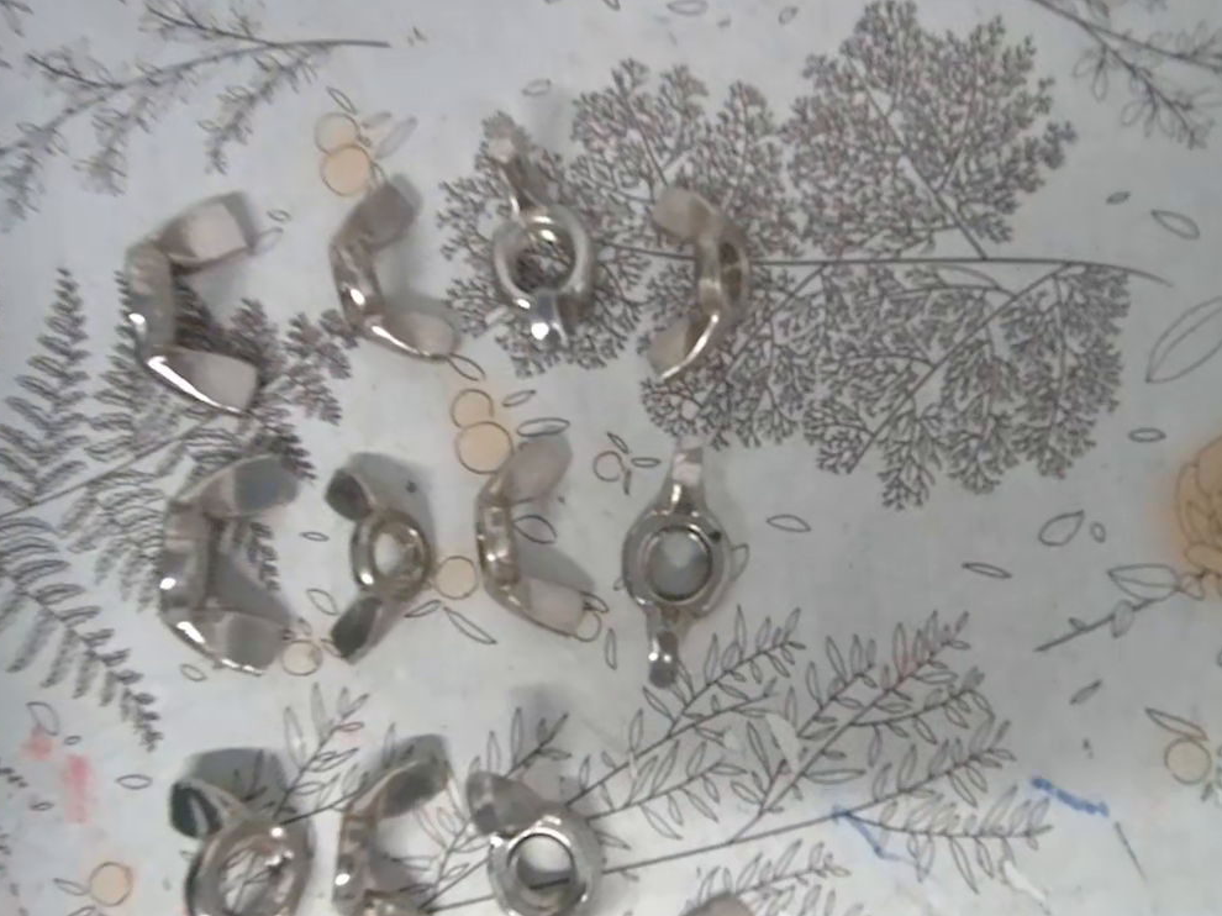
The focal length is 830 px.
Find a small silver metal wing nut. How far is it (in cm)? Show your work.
Position in the image: (677, 543)
Edge pixels: (623, 580), (731, 552)
Span in pixels = √((731 - 623)² + (580 - 552)²) = 112 px
Physical span ≈ 2.0 cm
Depth = focal length · physical span / span in pixels = 830 · 2.0 / 112 = 14.8 cm
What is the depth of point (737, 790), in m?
0.153
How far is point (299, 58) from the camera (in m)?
0.167
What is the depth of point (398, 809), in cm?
15.2
